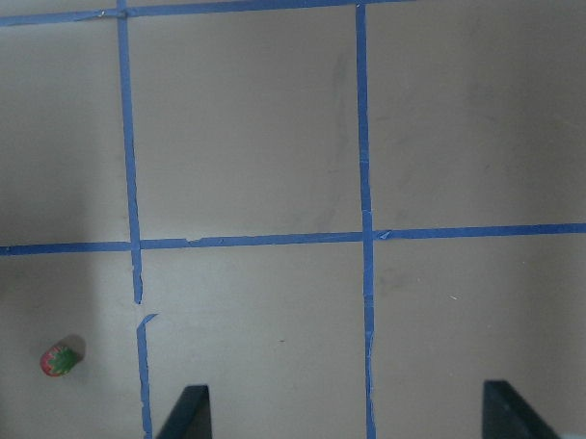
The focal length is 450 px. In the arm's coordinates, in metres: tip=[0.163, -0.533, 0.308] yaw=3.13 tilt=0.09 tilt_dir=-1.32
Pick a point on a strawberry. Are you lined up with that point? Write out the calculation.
Strawberry: pixel (59, 360)
Spot straight below the gripper: (332, 283)
Gap right in the image ≈ -0.287 m
Gap up in the image ≈ -0.074 m
Image right, in the arm's axes = (cos(yaw), sin(yaw)) = (cos(3.13), sin(3.13)) = (-1.000, 0.012)
Image up, in the arm's axes = (-sin(yaw), cos(yaw)) = (-0.012, -1.000)
Move = gap right × image right + gap up × image up = -0.287 × (-1.000, 0.012) + (-0.074) × (-0.012, -1.000) = (0.288, 0.071) m
New position = tip + move = (0.163, -0.533) + (0.288, 0.071) = (0.451, -0.462) m
Length of the move = √(0.288² + 0.071²) = 0.297 m
Lined up (within 0.02 m)? 0.297 ≥ 0.02, so no
